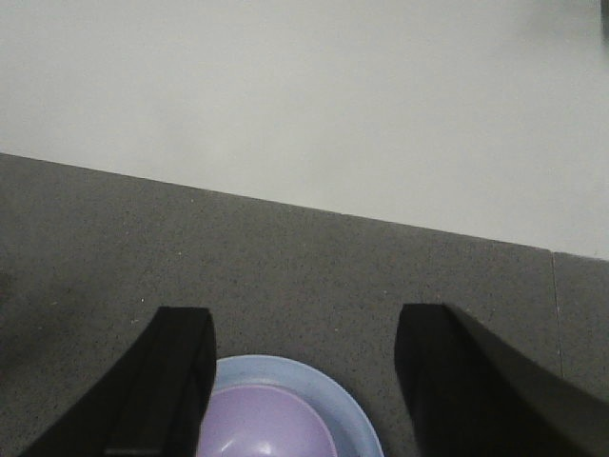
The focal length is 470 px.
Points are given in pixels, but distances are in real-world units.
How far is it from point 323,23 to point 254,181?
10.13 inches

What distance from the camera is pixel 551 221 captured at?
0.58 metres

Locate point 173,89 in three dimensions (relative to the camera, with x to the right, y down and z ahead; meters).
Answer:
(-0.184, -0.176, 0.667)

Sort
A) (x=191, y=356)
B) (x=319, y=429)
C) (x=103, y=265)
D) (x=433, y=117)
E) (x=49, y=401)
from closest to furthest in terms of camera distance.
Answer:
(x=191, y=356) < (x=319, y=429) < (x=49, y=401) < (x=433, y=117) < (x=103, y=265)

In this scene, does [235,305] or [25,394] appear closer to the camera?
[25,394]

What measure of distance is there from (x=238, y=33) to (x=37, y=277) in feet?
1.30

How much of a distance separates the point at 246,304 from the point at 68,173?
46.8 cm

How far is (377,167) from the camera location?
0.62 metres

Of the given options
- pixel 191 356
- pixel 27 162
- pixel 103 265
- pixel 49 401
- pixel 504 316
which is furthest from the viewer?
pixel 27 162

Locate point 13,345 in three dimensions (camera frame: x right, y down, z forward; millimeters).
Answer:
(-309, 142, 502)

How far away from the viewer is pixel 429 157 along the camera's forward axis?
58.6 cm

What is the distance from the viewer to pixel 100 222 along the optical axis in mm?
683

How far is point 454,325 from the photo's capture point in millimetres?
103

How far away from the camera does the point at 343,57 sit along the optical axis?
556 millimetres

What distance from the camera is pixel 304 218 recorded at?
0.68 m

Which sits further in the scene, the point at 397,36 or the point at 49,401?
the point at 397,36

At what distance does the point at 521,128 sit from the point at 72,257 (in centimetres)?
58.1

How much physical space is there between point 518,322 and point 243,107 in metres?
0.43

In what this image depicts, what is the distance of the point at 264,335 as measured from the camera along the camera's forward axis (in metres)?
0.50

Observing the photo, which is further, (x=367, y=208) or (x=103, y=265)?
(x=367, y=208)

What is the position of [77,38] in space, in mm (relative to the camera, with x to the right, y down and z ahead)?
(-325, -252, 678)

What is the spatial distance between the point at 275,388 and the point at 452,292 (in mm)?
258

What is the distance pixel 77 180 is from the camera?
2.581ft
